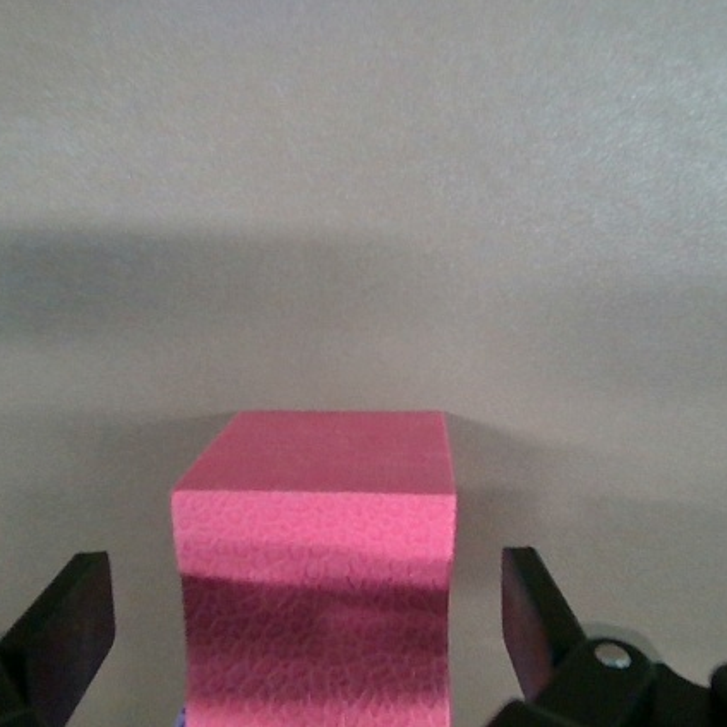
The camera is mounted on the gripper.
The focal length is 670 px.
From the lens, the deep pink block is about 0.136 metres away.
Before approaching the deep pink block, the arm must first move 0.003 metres to the right and 0.022 metres up.
